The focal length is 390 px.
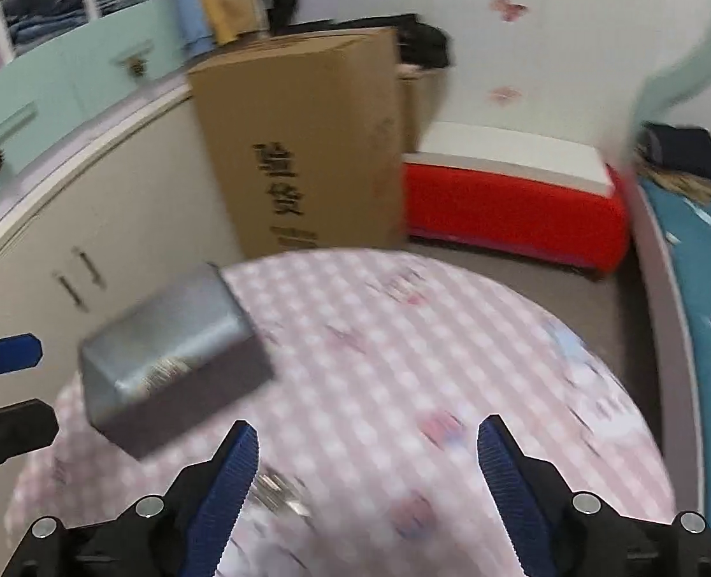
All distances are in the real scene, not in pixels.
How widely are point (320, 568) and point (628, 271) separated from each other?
153.8 cm

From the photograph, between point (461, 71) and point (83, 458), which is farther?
point (461, 71)

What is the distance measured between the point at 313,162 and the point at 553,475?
912 mm

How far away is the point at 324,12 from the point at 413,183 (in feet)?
2.46

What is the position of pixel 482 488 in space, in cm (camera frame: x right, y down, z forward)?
(8.5, 13.1, 22.8)

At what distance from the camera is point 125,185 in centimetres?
77.4

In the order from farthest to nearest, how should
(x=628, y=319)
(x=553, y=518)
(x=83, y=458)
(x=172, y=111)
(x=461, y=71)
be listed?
(x=461, y=71)
(x=628, y=319)
(x=172, y=111)
(x=83, y=458)
(x=553, y=518)

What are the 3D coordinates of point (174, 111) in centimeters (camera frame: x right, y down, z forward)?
(-45.4, -46.0, 85.3)

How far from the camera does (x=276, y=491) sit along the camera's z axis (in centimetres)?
24.3

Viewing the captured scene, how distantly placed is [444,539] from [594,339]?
1.14 meters

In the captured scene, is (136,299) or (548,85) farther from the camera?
(548,85)

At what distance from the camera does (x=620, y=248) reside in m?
1.11

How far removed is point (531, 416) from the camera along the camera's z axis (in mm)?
259

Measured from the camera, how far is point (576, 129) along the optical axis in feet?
4.04

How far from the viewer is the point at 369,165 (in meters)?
0.90

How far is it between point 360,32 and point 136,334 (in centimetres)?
87.7

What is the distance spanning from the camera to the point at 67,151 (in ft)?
2.27

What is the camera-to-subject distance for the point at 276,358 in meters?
0.33

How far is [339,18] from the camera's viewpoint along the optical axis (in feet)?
4.07

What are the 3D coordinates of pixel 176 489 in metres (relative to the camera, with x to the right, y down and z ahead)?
(-0.043, 0.046, 0.077)

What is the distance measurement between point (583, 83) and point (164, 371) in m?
1.50

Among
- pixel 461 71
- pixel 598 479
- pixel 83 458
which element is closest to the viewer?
pixel 598 479

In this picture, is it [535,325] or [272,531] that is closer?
[272,531]
